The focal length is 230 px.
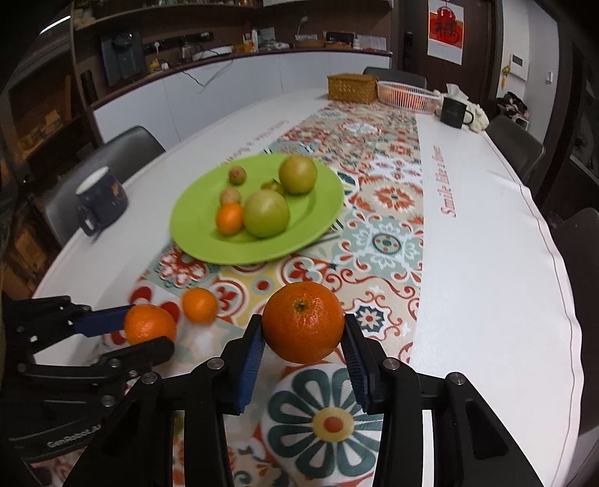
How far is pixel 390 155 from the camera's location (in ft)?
1.216

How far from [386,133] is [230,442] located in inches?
22.81

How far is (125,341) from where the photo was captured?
0.559 ft

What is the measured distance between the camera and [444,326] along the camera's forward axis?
0.558ft

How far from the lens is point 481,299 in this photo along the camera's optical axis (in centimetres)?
18.1

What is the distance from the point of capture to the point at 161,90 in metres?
0.711

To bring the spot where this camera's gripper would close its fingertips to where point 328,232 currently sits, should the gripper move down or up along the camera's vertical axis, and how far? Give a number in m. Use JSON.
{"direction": "up", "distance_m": 0.064}

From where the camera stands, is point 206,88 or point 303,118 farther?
point 206,88

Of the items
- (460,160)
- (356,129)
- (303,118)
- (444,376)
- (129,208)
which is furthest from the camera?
(303,118)

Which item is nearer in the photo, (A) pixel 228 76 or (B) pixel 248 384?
(B) pixel 248 384

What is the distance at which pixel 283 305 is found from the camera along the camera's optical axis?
0.103 meters

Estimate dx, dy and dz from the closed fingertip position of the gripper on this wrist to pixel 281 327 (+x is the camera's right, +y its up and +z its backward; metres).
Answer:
(-0.011, 0.006, 0.031)

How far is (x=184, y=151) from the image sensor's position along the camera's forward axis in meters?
0.453

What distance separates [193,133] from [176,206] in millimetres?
1051

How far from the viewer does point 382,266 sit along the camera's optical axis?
0.216 m

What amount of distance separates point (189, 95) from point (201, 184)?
1024 mm

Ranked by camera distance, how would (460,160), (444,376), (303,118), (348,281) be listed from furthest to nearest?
(303,118), (460,160), (348,281), (444,376)

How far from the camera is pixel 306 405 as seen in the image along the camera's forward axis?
0.141 metres

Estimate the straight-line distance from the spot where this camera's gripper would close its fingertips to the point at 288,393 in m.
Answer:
0.065

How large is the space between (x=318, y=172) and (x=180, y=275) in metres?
0.215

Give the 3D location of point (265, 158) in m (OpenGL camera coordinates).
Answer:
(-0.058, 0.155, -0.332)

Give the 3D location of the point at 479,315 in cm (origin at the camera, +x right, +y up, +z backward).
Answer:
(17.2, -5.6, -17.1)

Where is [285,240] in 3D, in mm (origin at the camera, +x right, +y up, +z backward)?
(-17, 17, -221)

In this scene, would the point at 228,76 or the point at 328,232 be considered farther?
the point at 228,76

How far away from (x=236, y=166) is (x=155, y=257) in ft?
0.546

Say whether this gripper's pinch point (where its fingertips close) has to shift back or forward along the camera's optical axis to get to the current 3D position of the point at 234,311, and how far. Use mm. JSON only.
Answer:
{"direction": "forward", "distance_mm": 63}

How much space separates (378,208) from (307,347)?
223mm
